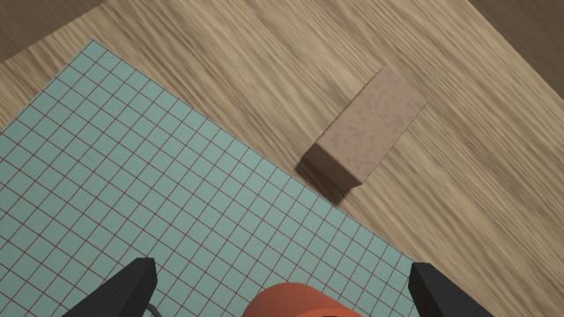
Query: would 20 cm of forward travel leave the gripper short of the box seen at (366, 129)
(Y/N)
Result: N
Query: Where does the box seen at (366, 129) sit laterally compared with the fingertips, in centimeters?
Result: right 5.0 cm
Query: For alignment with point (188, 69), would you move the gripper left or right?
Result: left
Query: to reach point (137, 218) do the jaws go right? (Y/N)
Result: N
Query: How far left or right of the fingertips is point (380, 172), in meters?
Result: right 0.068 m
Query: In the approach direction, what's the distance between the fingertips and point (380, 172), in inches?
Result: about 4.2 in
